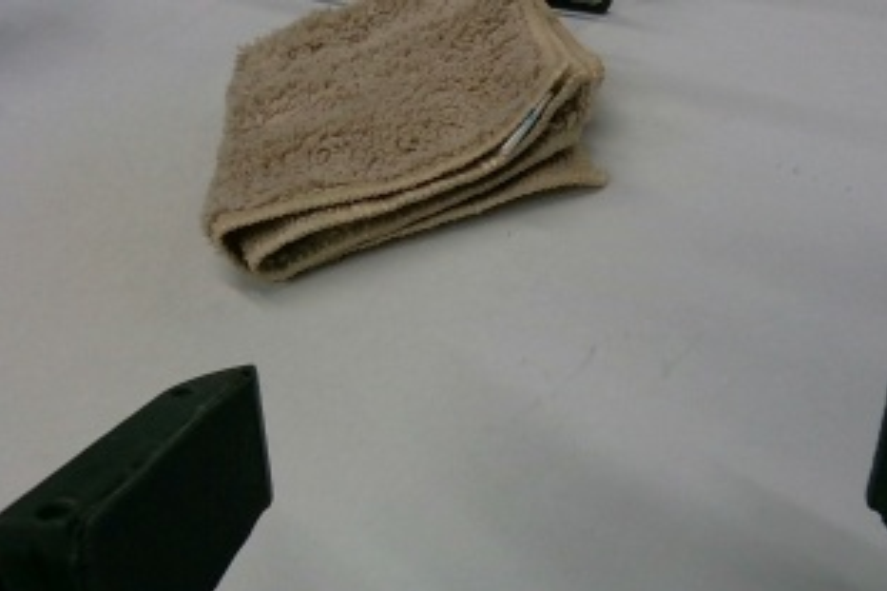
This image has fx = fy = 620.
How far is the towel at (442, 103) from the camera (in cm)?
20.0
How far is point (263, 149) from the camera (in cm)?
20.3
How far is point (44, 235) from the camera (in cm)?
24.4
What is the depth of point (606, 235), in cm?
17.6
